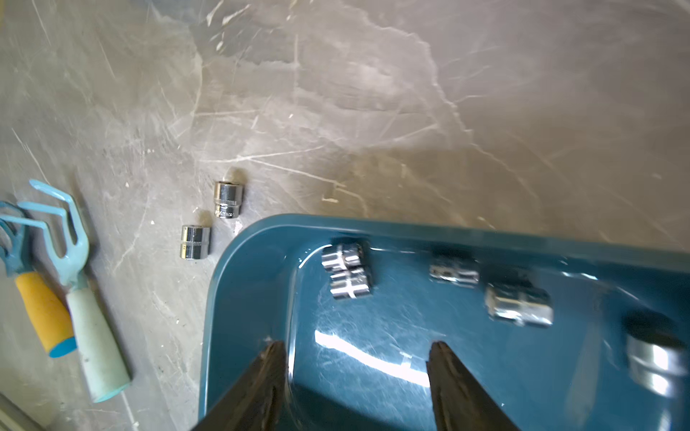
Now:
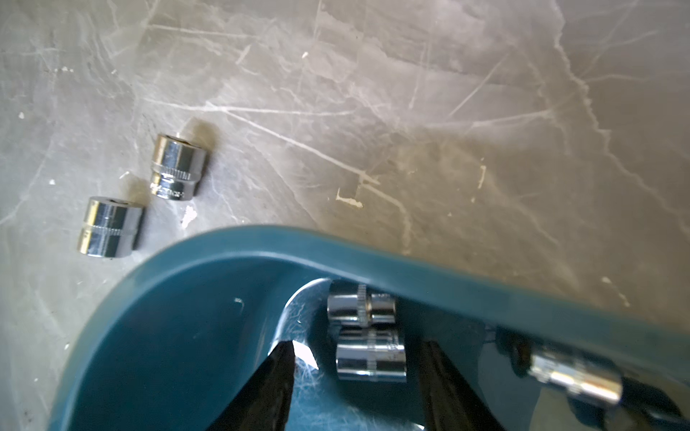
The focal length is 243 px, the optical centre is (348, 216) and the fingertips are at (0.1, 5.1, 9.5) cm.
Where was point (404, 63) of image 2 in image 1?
[349, 110]
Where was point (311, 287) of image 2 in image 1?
[312, 256]
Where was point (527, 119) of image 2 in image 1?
[424, 131]
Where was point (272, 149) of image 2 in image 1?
[280, 177]
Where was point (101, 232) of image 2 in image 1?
[191, 244]
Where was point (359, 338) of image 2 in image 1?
[342, 274]
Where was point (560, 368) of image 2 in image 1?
[445, 270]
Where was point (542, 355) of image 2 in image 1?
[435, 264]
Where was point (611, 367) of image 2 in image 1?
[473, 262]
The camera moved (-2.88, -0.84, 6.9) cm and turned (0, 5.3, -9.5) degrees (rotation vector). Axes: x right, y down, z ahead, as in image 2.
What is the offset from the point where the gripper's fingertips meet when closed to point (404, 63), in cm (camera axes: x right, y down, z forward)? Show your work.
Match in image 1: (349, 110)
Lens distortion: small
Corrected for the turn = (349, 110) rotated by (0, -5.3, 9.5) degrees = (344, 110)
Parallax in x = 344 - 404 = -60 px
Pixels from centre = 344 - 348 = -4 px
Depth = (focal length * move right - pixels from centre * move ahead) / parallax = (243 * (-2.88) - (-4) * 6.9) / (-60) = (-699.84 - (-27.6)) / (-60) = -672.24 / (-60) = 11.2 cm
Right of the camera: about 2.5 cm
Down from the camera: about -6.6 cm
Offset = (right, down, depth) - fingertips = (2.5, -6.6, 11.2) - (0.1, 5.1, 9.5) = (2.4, -11.7, 1.7) cm
Between the fingers? no
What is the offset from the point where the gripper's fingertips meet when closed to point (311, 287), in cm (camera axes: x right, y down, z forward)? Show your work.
Match in image 1: (312, 256)
Lens distortion: small
Corrected for the turn = (312, 256) rotated by (0, -5.3, 9.5) degrees = (282, 248)
Parallax in y = 248 - 287 = -39 px
Pixels from centre = 248 - 216 = 32 px
Depth = (focal length * move down - pixels from centre * move ahead) / parallax = (243 * (-0.84) - 32 * 6.9) / (-39) = (-204.12 - 220.8) / (-39) = -424.92 / (-39) = 10.9 cm
Right of the camera: about -1.7 cm
Down from the camera: about 3.0 cm
Offset = (right, down, depth) - fingertips = (-1.7, 3.0, 10.9) - (0.1, 5.1, 9.5) = (-1.8, -2.1, 1.4) cm
Between the fingers? no
